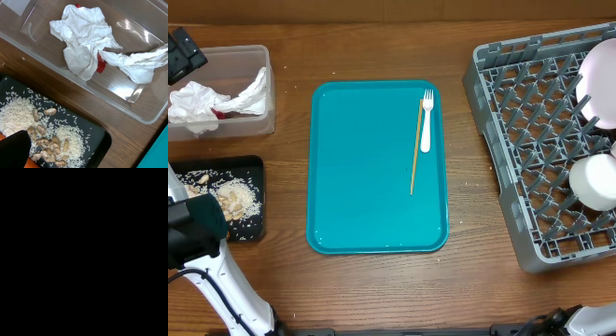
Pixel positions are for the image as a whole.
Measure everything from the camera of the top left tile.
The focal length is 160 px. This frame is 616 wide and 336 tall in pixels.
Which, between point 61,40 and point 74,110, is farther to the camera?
point 74,110

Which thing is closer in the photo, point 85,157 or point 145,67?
point 145,67

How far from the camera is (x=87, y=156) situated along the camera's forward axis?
0.363 m

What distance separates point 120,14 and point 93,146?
0.976 feet

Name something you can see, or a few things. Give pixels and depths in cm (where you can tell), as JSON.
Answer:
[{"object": "red-and-white wrapper", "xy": [101, 66], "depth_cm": 31.8}, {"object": "orange carrot", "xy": [31, 164]}]

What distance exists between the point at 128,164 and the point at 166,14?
328 millimetres

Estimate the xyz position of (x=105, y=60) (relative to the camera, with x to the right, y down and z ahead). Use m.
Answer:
(0.043, -0.045, 0.314)

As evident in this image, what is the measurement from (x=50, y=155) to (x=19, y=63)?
20.6 centimetres

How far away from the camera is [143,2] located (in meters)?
0.271

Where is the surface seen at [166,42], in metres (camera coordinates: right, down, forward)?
(0.179, -0.091, 0.327)

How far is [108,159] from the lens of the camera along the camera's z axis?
368mm

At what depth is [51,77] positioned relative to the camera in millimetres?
357

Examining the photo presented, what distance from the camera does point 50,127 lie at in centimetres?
35.9

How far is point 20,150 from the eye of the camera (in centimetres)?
9.2

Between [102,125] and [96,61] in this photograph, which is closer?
[96,61]

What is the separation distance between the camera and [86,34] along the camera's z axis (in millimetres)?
309

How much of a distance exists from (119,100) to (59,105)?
12.9cm

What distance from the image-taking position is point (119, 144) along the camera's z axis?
364 millimetres
